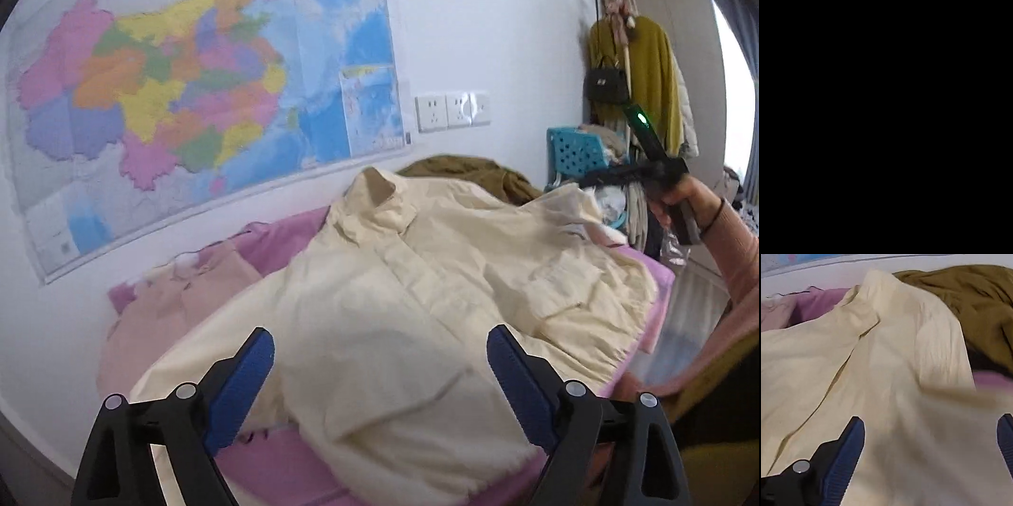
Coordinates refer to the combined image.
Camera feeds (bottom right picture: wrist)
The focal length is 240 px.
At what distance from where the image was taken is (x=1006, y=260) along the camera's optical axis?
0.36m

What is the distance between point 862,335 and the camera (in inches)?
16.78

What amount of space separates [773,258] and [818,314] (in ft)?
0.76

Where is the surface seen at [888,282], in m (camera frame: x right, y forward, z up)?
(-0.001, 0.410, 0.176)

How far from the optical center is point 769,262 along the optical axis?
0.59 meters

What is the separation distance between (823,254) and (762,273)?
0.927 ft

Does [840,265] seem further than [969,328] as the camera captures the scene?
Yes

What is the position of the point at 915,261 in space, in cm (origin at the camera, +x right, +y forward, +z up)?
(5.2, 43.5, 23.8)

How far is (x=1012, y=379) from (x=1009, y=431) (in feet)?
0.75

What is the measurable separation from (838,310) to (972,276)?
285mm

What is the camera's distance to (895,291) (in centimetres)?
39.7

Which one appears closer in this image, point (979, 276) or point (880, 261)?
point (979, 276)

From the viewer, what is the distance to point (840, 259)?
497 millimetres

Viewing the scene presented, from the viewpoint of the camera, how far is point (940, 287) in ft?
1.29

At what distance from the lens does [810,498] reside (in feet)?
0.23

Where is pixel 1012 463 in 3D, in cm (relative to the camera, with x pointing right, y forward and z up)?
(4.9, 8.4, -3.6)

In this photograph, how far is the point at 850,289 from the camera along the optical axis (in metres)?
0.50

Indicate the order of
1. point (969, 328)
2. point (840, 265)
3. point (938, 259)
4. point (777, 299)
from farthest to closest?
point (777, 299) → point (840, 265) → point (938, 259) → point (969, 328)

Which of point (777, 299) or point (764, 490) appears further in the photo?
point (777, 299)

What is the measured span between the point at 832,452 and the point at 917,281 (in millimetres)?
405

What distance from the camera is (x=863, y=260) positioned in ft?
1.57

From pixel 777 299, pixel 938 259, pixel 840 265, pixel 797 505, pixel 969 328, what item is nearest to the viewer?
pixel 797 505

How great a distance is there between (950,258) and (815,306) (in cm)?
36.9
